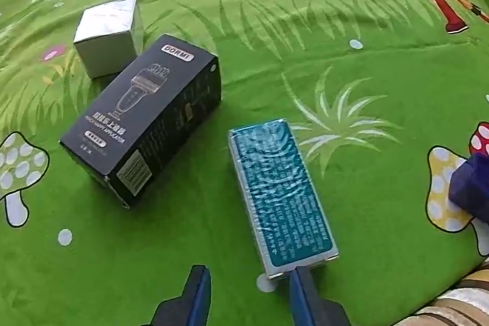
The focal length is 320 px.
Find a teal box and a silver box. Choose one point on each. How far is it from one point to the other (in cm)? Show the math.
Teal box: at (282, 196), depth ≈ 13.6 cm
Silver box: at (108, 35), depth ≈ 16.5 cm
Difference across the image ≈ 14.2 cm
Depth difference = 16.5 − 13.6 = 2.9 cm
Straight-line distance = √(difference across the image² + depth difference²) = √(14.2² + 2.9²) = 14.5 cm
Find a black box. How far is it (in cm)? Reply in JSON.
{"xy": [144, 117], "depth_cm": 13.6}
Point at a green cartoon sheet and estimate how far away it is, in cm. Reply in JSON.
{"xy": [305, 53], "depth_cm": 20.2}
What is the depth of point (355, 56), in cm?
20.3
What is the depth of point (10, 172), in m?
0.165
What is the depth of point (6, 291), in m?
0.138
